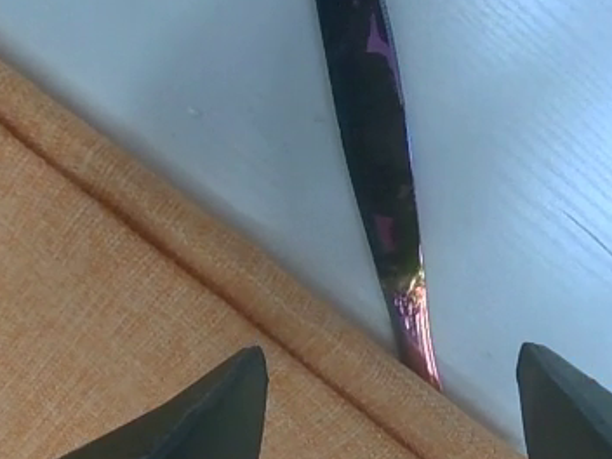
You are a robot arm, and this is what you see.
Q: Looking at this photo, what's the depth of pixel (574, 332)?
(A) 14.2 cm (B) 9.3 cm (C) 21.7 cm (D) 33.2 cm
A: C
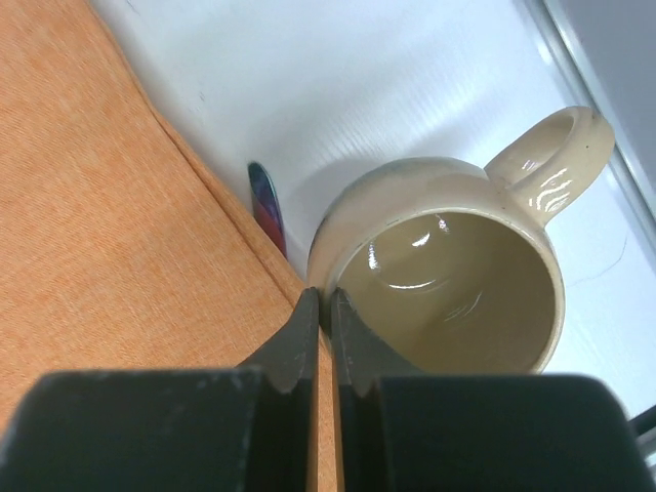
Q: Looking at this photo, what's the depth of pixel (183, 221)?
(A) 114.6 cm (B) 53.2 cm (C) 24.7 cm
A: C
